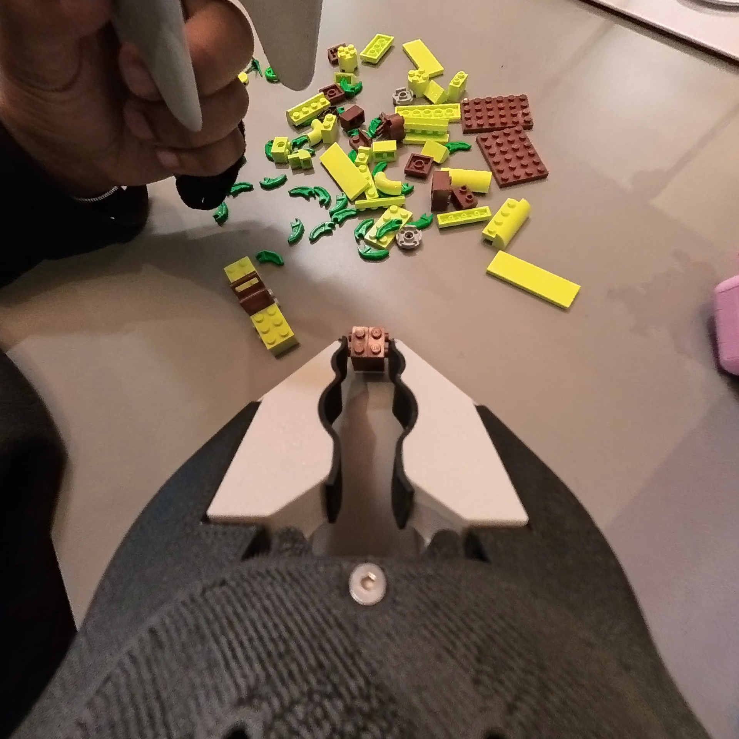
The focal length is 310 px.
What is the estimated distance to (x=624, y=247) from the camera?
0.592ft

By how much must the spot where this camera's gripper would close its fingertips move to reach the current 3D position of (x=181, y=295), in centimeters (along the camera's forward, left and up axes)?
(4.1, 11.7, 3.2)

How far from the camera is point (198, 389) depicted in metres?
0.170

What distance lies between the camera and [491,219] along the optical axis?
0.195 m

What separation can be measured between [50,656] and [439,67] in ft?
1.405

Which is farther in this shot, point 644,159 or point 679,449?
point 644,159

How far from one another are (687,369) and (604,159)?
0.487 feet

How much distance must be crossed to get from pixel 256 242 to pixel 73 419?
14.5cm

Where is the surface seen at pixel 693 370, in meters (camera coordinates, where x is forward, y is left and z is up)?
(0.153, -0.160, 0.000)

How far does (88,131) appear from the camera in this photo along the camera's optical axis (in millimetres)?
144

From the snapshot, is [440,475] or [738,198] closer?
[440,475]

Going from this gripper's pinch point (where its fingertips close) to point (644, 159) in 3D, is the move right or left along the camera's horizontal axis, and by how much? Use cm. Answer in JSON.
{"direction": "right", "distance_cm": 18.0}

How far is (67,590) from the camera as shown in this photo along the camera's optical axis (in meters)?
0.140

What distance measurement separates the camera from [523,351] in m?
0.163

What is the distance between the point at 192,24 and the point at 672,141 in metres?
0.283

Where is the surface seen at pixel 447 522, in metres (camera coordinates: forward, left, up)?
(0.065, -0.017, -0.032)

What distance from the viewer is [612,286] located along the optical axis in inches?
6.78

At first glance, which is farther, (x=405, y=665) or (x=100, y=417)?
(x=100, y=417)

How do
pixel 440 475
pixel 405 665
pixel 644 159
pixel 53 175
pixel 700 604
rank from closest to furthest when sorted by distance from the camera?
pixel 405 665
pixel 440 475
pixel 700 604
pixel 53 175
pixel 644 159

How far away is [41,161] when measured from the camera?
0.520 feet

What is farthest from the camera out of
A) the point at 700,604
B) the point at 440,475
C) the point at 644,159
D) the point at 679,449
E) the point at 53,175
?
the point at 644,159

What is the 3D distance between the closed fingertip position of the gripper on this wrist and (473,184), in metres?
0.131

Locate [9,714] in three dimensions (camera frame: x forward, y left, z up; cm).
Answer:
(12.7, 14.7, -14.1)

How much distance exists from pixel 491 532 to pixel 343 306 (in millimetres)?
144

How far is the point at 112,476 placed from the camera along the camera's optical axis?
0.515 feet

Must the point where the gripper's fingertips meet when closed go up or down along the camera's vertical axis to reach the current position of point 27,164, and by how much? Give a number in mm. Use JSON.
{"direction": "up", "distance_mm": 89}

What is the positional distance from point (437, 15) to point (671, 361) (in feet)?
1.143
